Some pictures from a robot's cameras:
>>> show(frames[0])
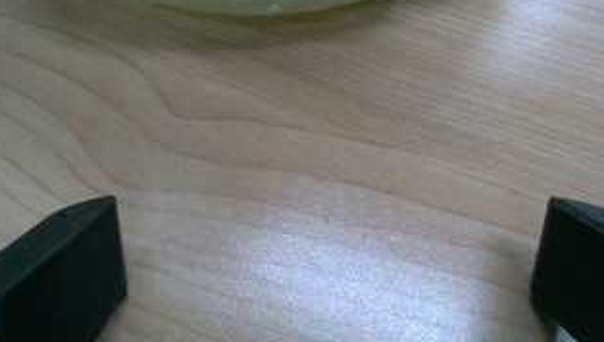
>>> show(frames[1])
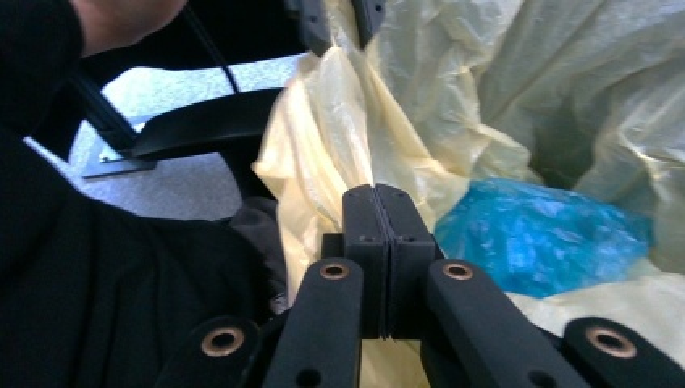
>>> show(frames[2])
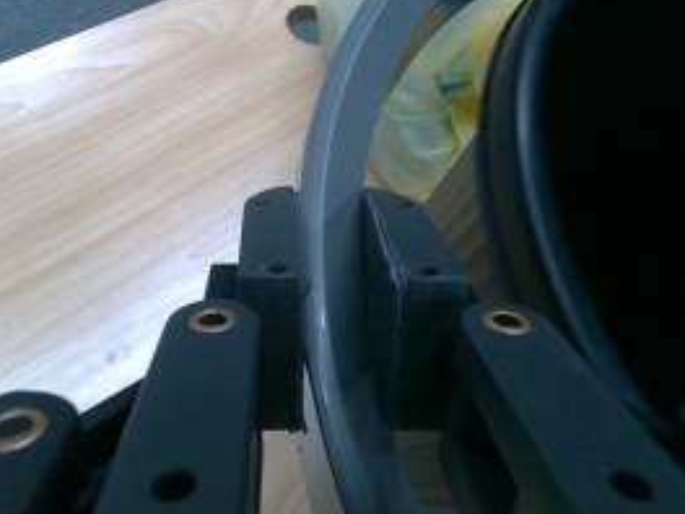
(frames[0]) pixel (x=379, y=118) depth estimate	119 millimetres
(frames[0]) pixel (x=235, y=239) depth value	101 millimetres
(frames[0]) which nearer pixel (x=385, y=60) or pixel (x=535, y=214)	pixel (x=535, y=214)
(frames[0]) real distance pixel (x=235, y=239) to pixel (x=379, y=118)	52 millimetres
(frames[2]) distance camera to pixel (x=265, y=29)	495 millimetres
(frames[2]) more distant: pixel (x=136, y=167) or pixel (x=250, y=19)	pixel (x=250, y=19)
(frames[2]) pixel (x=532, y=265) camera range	118 millimetres
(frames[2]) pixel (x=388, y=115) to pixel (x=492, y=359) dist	352 millimetres
